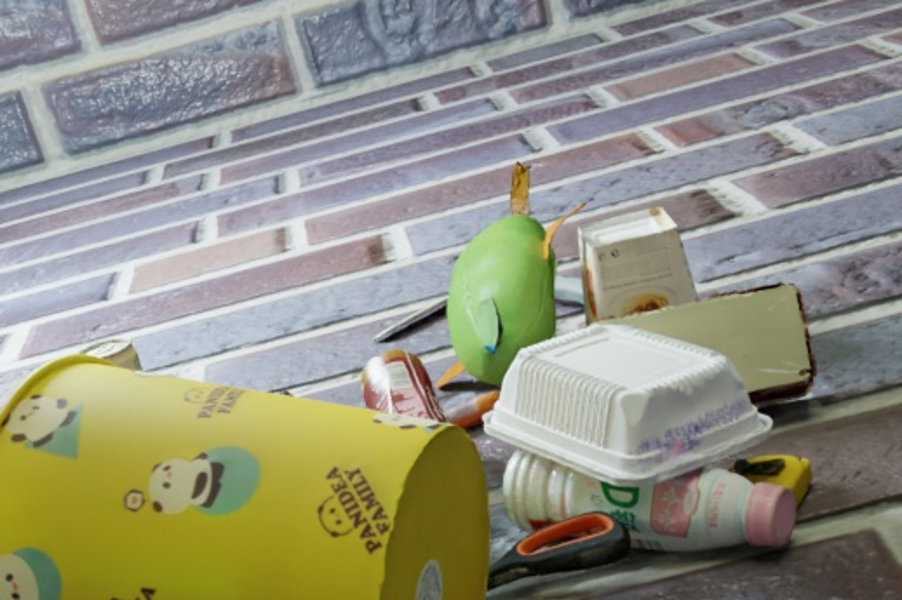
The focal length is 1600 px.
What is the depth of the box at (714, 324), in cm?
122.8
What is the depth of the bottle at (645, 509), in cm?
108.2
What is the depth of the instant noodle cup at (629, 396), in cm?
109.9
